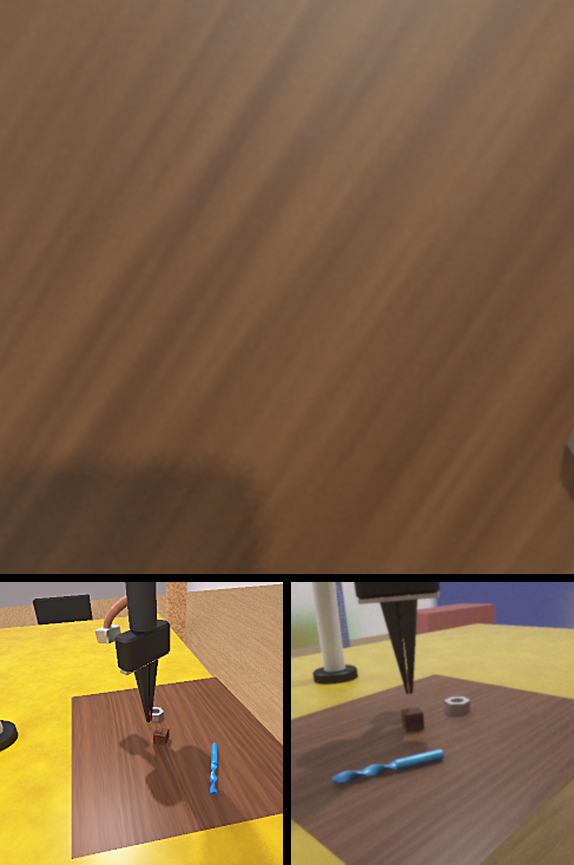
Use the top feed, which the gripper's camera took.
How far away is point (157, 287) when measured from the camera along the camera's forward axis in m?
0.177

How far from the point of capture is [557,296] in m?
0.178

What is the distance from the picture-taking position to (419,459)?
0.591ft

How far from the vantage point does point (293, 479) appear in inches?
7.10

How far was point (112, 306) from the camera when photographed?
0.177 m

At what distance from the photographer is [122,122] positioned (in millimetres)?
174

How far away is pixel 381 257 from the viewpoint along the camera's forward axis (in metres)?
0.177

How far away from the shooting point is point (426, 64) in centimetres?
17.4
